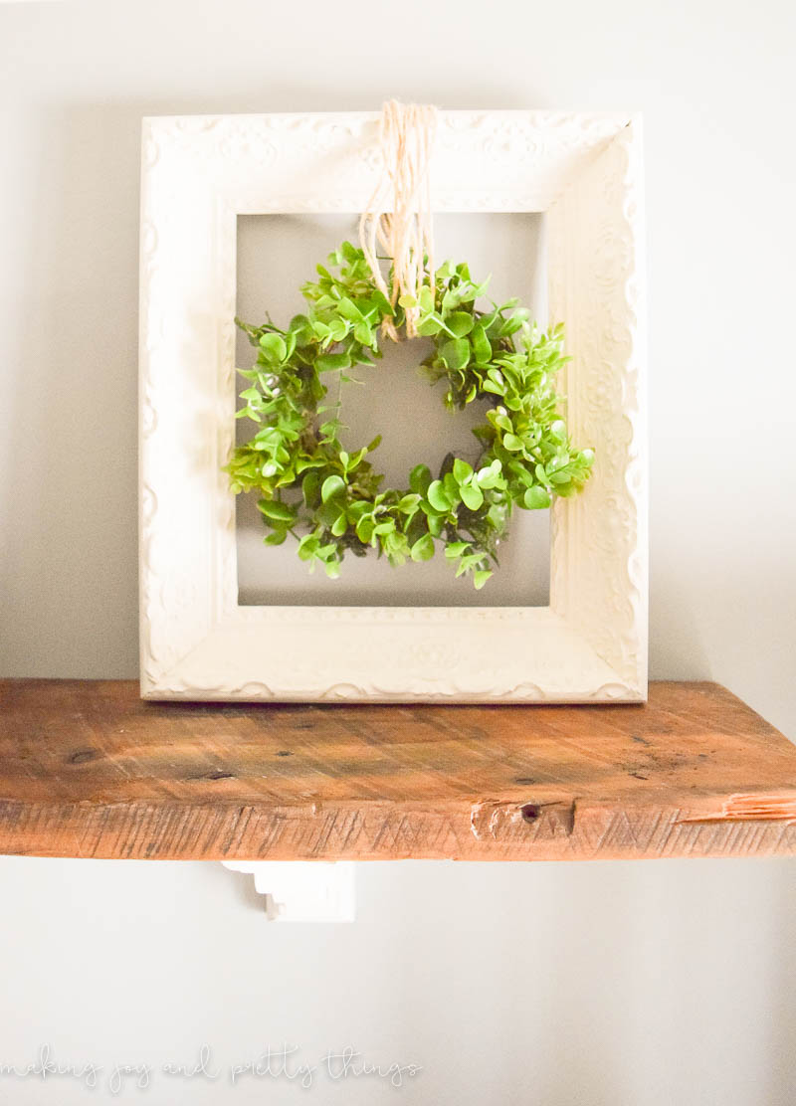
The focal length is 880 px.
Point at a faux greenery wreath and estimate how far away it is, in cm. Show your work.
Pixel: (345, 477)
Edge pixels: (239, 415), (591, 452)
Span in pixels = sqrt((591 - 239)**2 + (452 - 415)**2) = 354 px
Actual span ~ 21.5 cm
Distance from the camera = focal length * actual span / span in pixels = 880 * 21.5 / 354 = 53.4 cm
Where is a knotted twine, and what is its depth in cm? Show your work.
Pixel: (402, 208)
Edge pixels: (395, 341), (406, 104)
Span in pixels = sqrt((406 - 395)**2 + (341 - 104)**2) = 237 px
Actual span ~ 14.2 cm
Distance from the camera = focal length * actual span / span in pixels = 880 * 14.2 / 237 = 52.7 cm
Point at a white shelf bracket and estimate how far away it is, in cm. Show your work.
Pixel: (302, 888)
Edge pixels: (224, 866), (355, 899)
Span in pixels = sqrt((355 - 224)**2 + (899 - 866)**2) = 135 px
Actual span ~ 9.3 cm
Distance from the camera = focal length * actual span / span in pixels = 880 * 9.3 / 135 = 60.6 cm
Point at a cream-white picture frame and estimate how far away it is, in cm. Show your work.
Pixel: (206, 407)
Edge pixels: (374, 115), (401, 699)
Span in pixels = sqrt((401 - 374)**2 + (699 - 115)**2) = 585 px
Actual span ~ 36.1 cm
Distance from the camera = focal length * actual span / span in pixels = 880 * 36.1 / 585 = 54.3 cm
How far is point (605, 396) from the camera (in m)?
0.54
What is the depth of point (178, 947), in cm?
63.1
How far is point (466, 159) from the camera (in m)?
0.54
